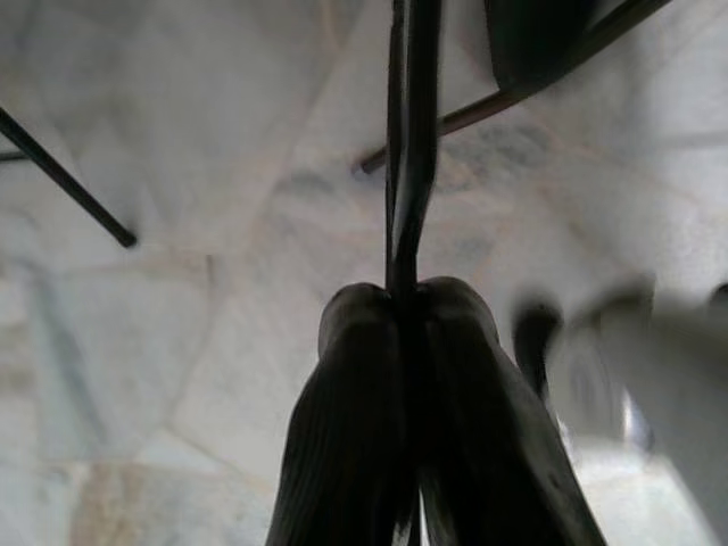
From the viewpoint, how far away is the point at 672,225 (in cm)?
55.4

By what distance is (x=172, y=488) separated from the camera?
707 millimetres

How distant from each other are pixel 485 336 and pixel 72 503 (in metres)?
0.939

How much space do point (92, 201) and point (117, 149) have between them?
16.5cm

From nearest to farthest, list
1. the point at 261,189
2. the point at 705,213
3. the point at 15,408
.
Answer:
the point at 705,213 < the point at 261,189 < the point at 15,408

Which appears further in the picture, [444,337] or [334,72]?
[334,72]

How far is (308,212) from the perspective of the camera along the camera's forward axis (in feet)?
2.092

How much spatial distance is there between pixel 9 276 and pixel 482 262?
809 millimetres

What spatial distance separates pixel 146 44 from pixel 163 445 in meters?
0.699

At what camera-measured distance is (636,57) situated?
55.8cm

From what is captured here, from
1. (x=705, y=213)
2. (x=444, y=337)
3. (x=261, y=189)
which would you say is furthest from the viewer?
(x=261, y=189)

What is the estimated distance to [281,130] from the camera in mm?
662

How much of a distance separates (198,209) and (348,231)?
24.7 centimetres

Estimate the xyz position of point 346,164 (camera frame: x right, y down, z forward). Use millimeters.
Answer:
(-31, -148, 625)

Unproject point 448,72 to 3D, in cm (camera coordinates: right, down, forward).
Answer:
(10.2, -25.8, 58.8)

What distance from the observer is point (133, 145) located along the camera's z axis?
0.797 meters

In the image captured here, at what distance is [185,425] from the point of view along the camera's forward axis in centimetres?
69.6

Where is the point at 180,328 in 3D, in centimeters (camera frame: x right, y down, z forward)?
(-28.6, 8.3, 69.3)

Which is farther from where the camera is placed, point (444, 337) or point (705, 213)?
point (705, 213)

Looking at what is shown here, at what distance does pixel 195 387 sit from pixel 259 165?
0.345 meters

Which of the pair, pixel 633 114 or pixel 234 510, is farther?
pixel 234 510

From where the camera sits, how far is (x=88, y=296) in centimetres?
75.2

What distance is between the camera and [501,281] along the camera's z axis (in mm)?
585
